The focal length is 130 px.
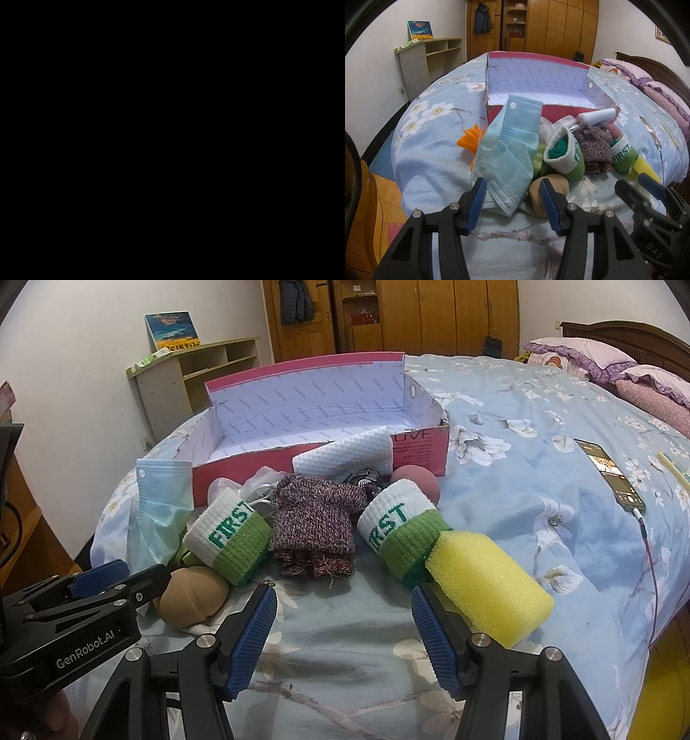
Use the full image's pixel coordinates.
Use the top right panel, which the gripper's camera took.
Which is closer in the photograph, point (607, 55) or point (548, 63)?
point (548, 63)

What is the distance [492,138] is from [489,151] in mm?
13

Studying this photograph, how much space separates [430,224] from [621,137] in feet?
0.872

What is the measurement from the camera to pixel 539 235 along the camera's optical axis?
107 mm

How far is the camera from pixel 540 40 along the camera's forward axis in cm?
203.7

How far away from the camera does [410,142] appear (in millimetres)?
185

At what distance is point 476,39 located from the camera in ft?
7.687

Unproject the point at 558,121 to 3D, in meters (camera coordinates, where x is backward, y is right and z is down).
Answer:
(-0.179, 0.067, -0.037)

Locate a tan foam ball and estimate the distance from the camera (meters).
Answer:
[560,181], 0.128 meters

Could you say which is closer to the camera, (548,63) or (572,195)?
(572,195)

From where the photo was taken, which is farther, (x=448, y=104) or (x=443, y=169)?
(x=448, y=104)

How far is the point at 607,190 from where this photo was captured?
0.144 metres

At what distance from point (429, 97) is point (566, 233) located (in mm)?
361

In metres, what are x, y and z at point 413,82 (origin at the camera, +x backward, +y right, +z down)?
(-0.976, -1.025, -0.687)

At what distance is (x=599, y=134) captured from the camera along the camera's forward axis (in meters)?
0.157

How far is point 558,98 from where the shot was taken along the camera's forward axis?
0.284 metres

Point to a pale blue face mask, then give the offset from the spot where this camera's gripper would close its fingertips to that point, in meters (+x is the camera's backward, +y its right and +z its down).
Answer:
(509, 150), offset (0.009, -0.002, -0.032)

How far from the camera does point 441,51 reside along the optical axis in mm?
1074

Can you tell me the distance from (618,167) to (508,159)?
0.184m
